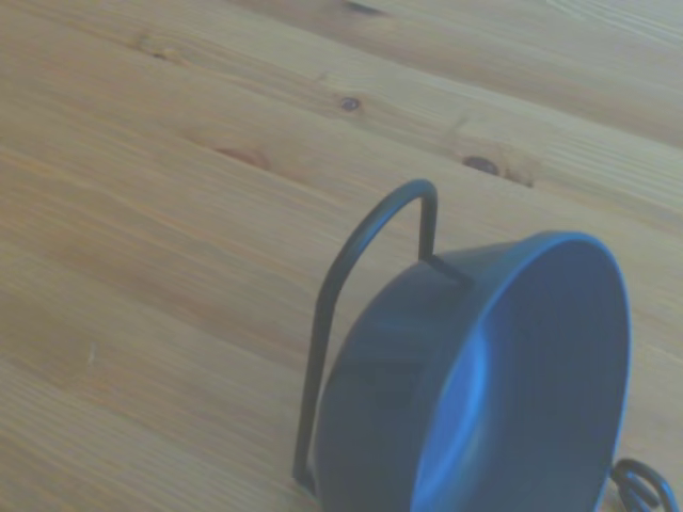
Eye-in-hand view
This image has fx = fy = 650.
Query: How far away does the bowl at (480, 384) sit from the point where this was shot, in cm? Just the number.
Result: 25.4
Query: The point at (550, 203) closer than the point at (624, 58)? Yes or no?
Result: yes
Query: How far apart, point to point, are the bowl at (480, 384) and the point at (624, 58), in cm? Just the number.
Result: 23.0
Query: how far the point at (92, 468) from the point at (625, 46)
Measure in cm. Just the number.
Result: 35.3
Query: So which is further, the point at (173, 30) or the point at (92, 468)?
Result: point at (173, 30)
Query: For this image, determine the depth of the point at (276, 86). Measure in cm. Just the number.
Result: 36.2
